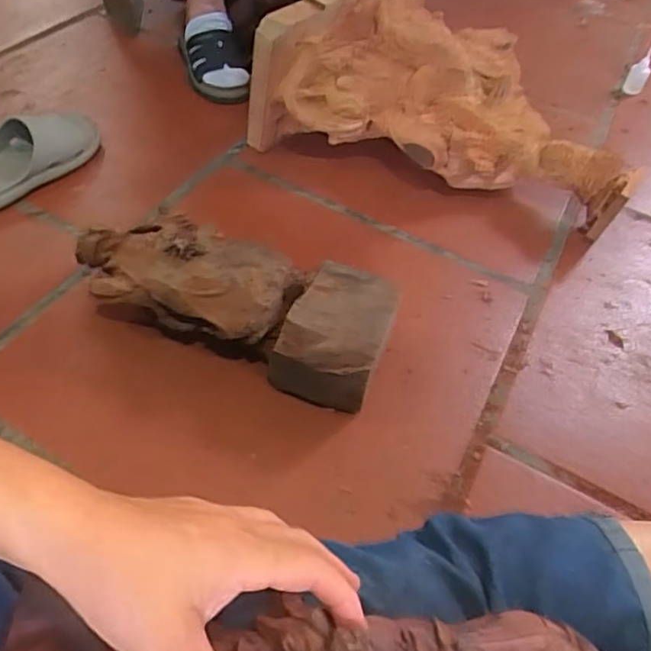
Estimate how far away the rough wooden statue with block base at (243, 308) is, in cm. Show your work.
Edges: (76, 246), (382, 352)
Physical size ~ 37.6 cm
Apparent size = sqrt((382 - 76)**2 + (352 - 246)**2) = 324 px
Focal length ~ 580 px
Distance from the camera = focal length * physical size / apparent size = 580 * 37.6 / 324 = 67.3 cm
